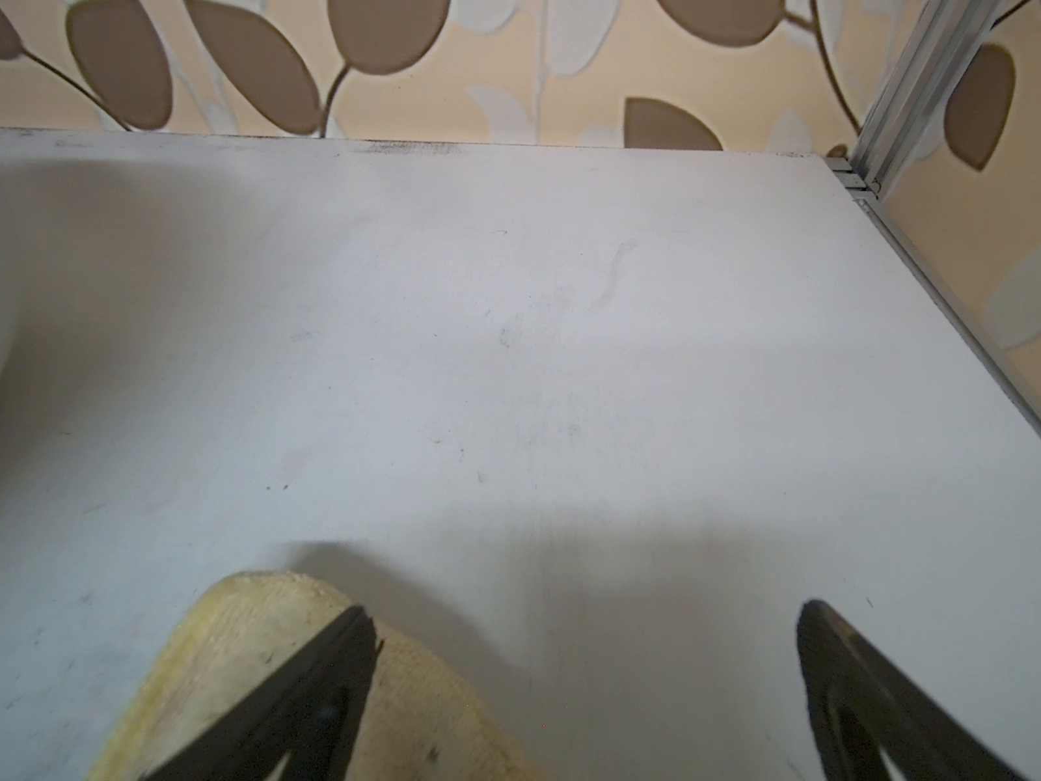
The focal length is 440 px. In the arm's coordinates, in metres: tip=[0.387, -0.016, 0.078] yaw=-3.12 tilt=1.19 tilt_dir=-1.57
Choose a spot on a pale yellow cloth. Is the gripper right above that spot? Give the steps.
Pale yellow cloth: at (431, 733)
Spot straight below the gripper: (566, 692)
Error right in the picture ≈ -0.036 m
Error up in the picture ≈ -0.013 m
Picture right, in the arm's axes = (cos(yaw), sin(yaw)) = (cos(-3.12), sin(-3.12)) = (-1.000, -0.022)
Picture up, in the arm's axes = (-sin(yaw), cos(yaw)) = (0.022, -1.000)
Move = error right * picture right + error up * picture up = -0.036 * (-1.000, -0.022) + (-0.013) * (0.022, -1.000) = (0.036, 0.014) m
New position = tip + move = (0.387, -0.016) + (0.036, 0.014) = (0.423, -0.002) m
Length of the move = sqrt(0.036^2 + 0.014^2) = 0.039 m
Lined up (within 0.02 m)? 0.039 >= 0.02, so no
